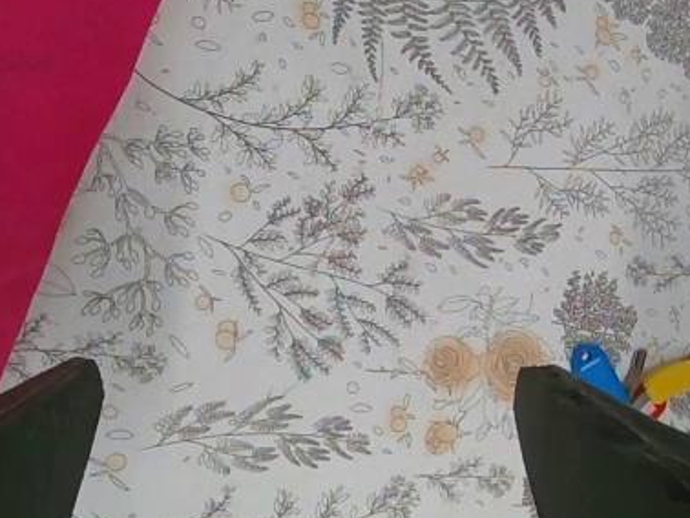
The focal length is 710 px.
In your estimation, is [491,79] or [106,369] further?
[491,79]

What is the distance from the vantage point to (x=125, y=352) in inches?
12.25

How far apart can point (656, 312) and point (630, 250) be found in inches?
1.63

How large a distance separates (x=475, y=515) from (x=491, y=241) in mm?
147

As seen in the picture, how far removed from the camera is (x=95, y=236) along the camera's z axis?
309 millimetres

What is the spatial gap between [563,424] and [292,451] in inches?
9.13

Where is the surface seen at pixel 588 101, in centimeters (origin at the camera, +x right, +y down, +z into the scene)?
(14.0, -9.0, 41.5)

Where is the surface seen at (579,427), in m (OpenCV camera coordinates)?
(0.039, 0.028, 0.118)

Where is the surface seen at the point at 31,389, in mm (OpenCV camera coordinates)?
(-53, 22, 118)

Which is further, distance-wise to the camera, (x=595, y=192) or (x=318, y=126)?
(x=595, y=192)

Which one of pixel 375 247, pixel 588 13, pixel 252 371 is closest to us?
pixel 252 371

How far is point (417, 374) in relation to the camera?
365mm

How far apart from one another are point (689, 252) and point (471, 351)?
0.164 metres

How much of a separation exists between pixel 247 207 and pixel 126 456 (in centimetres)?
12.6

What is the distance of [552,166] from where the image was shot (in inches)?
15.86

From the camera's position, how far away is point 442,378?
0.371m

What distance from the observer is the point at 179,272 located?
12.68 inches

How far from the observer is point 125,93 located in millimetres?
317

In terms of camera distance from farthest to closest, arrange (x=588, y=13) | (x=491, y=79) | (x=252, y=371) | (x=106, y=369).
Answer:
(x=588, y=13) > (x=491, y=79) > (x=252, y=371) > (x=106, y=369)

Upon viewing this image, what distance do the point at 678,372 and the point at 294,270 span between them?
0.244 m

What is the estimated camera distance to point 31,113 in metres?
0.284

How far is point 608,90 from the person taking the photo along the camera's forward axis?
0.421m
